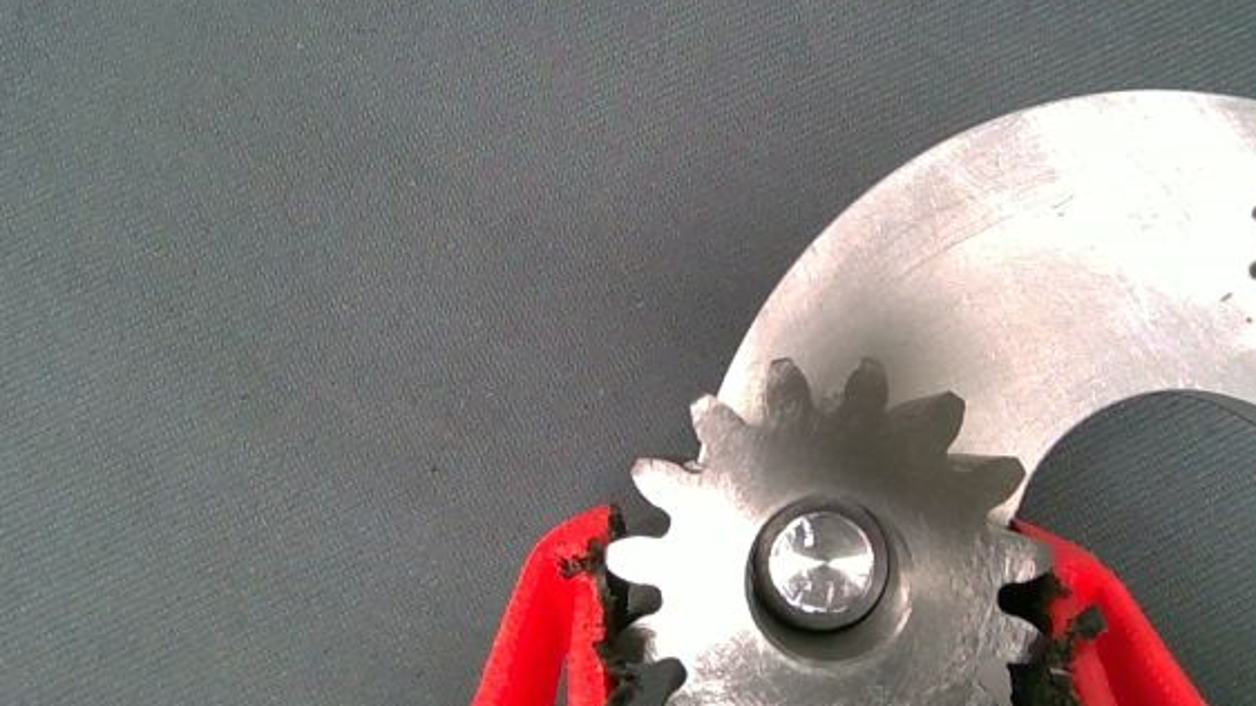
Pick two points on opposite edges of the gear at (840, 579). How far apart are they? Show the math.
Physical size ≈ 3.6 cm
Edges: (638, 642), (1007, 528)
Size in the image = √((1007 − 638)² + (642 − 528)²) = 386 px
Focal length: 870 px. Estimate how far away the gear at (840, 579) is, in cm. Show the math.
Distance from the camera = focal length × physical size ÷ size in the image = 870 × 3.6 ÷ 386 = 8.1 cm
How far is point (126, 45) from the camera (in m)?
0.12
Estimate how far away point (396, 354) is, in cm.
11.9
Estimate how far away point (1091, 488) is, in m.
0.12
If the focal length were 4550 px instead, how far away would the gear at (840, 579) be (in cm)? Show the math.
Distance from the camera = focal length × physical size ÷ size in the image = 4550 × 3.6 ÷ 386 = 42.4 cm
